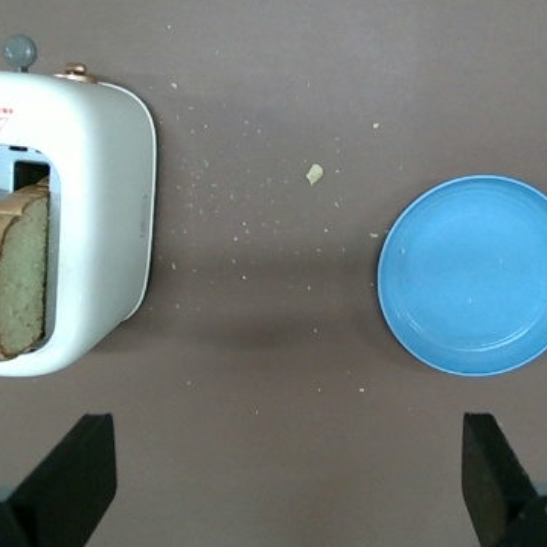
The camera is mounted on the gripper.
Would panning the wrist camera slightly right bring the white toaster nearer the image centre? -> no
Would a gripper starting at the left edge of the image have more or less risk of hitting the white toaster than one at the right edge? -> more
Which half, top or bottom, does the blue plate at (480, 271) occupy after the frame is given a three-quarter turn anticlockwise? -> bottom
